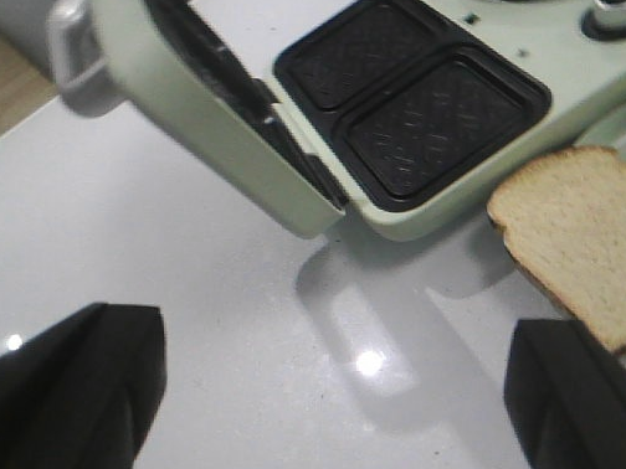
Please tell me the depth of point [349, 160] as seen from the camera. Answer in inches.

Close to 17.4 in.

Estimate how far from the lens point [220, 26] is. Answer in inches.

Estimated at 29.8 in.

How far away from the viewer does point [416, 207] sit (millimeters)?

It's 386 mm away.

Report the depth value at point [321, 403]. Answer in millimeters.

Approximately 409 mm.

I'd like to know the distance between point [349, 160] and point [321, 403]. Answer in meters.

Straight line: 0.171 m.

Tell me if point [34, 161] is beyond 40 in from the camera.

No

